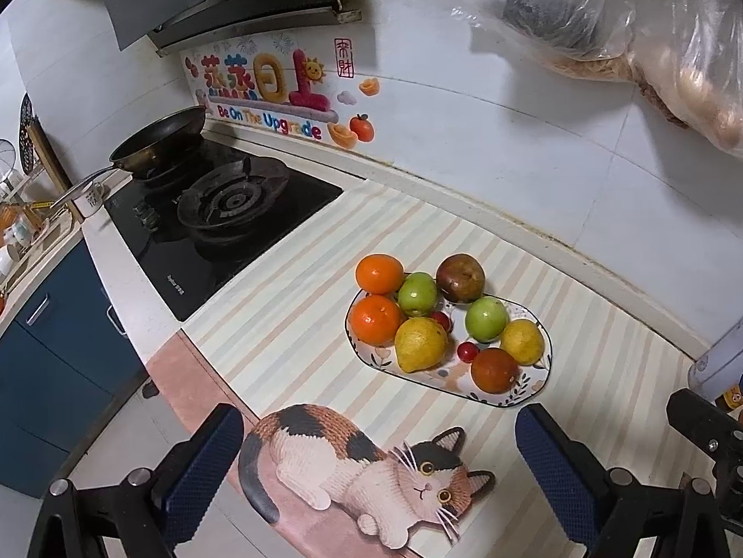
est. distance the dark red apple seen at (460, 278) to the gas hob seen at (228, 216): 44.5 centimetres
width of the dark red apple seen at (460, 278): 6.3 centimetres
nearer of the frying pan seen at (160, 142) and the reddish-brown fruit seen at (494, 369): the reddish-brown fruit
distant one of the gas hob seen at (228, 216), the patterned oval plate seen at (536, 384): the gas hob
